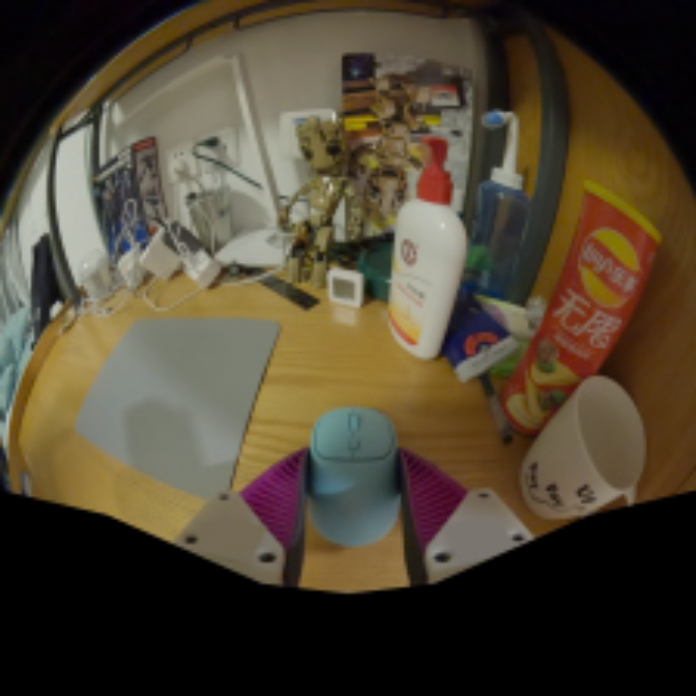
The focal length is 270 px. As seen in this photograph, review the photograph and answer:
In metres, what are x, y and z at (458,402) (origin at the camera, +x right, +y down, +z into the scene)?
(0.100, 0.050, 0.231)

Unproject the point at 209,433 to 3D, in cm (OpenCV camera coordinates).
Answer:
(-12.2, 7.6, 20.8)

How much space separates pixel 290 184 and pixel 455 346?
0.40 m

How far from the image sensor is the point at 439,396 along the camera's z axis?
237mm

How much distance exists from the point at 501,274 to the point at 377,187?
22.0 cm

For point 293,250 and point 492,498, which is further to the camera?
point 293,250

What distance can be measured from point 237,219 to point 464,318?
18.15 inches

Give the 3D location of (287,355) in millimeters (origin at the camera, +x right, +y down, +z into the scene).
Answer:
(-63, 9, 275)

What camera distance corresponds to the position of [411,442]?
0.677ft

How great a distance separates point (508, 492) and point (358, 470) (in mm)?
142

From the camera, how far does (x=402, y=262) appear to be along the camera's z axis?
224 millimetres

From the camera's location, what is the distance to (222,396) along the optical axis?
0.777ft

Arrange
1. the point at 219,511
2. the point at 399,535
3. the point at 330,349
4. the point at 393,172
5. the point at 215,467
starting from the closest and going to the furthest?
1. the point at 219,511
2. the point at 399,535
3. the point at 215,467
4. the point at 330,349
5. the point at 393,172

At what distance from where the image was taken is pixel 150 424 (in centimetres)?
20.9

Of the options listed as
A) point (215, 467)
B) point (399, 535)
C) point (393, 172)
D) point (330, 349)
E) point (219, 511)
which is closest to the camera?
point (219, 511)

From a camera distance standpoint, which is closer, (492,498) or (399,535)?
(492,498)

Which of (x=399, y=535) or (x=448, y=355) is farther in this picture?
(x=448, y=355)

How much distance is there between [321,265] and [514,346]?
0.25 m

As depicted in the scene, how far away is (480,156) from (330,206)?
10.05 inches

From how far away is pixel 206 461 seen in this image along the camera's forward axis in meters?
0.19

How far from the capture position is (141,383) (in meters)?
0.24

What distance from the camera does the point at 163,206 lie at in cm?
43.5

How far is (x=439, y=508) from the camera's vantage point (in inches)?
3.54
